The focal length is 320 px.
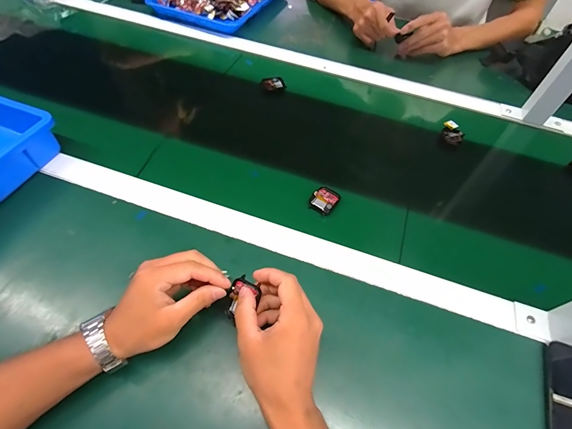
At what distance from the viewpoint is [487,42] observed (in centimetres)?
69.8

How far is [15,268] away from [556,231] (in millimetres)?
1255

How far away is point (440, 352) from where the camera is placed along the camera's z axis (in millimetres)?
359

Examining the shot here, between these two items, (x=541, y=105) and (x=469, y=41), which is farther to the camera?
(x=469, y=41)

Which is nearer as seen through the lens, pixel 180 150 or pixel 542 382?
pixel 542 382

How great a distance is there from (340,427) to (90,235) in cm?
37.6

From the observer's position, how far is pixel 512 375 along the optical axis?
34.7cm

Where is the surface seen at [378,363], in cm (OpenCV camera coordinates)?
(10.3, 16.5, 35.2)

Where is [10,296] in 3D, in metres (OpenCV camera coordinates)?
(-0.320, 0.095, 0.386)

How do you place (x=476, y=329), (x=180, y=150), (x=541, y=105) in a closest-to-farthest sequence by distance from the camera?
(x=476, y=329) < (x=180, y=150) < (x=541, y=105)

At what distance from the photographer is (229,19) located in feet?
2.437

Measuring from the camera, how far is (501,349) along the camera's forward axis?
14.37 inches

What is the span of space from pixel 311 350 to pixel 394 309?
14.8cm

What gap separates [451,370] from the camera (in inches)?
13.71

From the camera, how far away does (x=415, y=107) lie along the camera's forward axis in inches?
40.18

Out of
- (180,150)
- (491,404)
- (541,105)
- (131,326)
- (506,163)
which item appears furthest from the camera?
(506,163)

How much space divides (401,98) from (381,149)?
247 mm

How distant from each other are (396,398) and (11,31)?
1.460m

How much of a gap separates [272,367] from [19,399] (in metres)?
0.222

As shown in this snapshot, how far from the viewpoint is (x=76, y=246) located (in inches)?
16.35

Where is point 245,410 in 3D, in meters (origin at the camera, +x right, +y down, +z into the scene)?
(-0.041, 0.200, 0.330)

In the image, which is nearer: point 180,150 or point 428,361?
point 428,361

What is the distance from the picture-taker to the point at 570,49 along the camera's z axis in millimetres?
506
